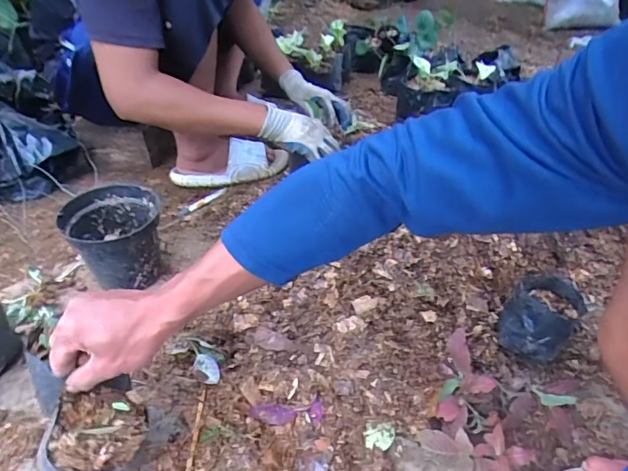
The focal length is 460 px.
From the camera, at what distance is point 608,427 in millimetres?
550

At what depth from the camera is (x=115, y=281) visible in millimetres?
807

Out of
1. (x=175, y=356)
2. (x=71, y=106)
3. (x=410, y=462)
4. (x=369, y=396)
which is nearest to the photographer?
(x=410, y=462)

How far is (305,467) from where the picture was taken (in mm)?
545

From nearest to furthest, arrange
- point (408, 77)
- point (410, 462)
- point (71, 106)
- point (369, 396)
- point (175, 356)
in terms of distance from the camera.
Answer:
point (410, 462) < point (369, 396) < point (175, 356) < point (71, 106) < point (408, 77)

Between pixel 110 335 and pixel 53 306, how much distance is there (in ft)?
1.426

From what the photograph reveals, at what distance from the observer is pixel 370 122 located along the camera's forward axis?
139.3 cm

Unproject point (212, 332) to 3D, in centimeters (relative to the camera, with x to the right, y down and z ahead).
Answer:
(-15.1, 14.5, 69.4)

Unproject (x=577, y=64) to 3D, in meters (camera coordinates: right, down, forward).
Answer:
(0.148, -0.096, 0.249)

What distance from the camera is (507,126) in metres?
0.287

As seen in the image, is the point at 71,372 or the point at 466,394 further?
the point at 466,394

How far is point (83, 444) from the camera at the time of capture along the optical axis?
0.447 m

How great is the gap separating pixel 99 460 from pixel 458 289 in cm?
49.8

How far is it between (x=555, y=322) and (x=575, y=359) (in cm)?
10.0

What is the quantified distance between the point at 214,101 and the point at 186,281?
20.16 inches

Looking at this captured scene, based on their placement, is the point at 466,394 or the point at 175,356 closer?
the point at 466,394

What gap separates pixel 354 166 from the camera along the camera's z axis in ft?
1.220

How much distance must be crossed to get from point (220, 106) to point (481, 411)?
0.669 m

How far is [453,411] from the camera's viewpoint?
0.566 meters

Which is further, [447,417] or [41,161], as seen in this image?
[41,161]

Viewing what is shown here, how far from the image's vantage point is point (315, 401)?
0.598 metres

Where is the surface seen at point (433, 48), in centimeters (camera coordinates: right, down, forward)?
(46.8, -72.9, 175.4)

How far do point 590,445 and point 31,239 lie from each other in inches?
41.48
